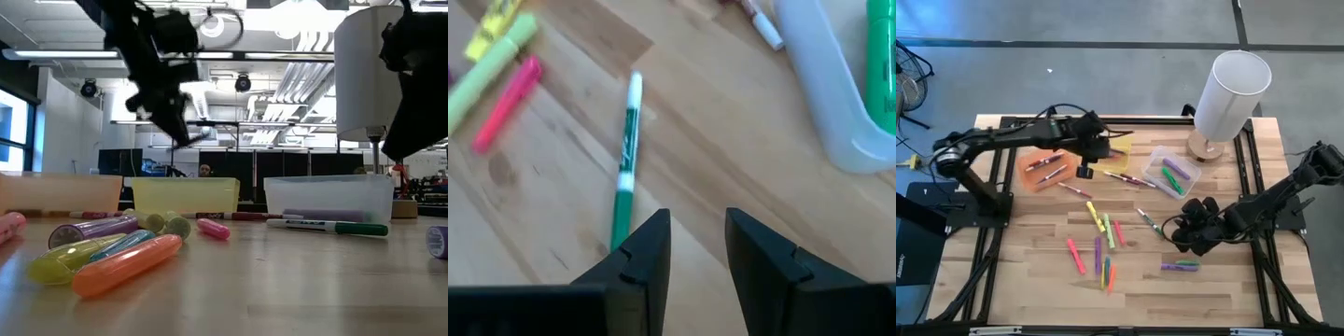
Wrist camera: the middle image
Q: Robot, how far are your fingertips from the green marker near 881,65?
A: 16.5 cm, roughly.
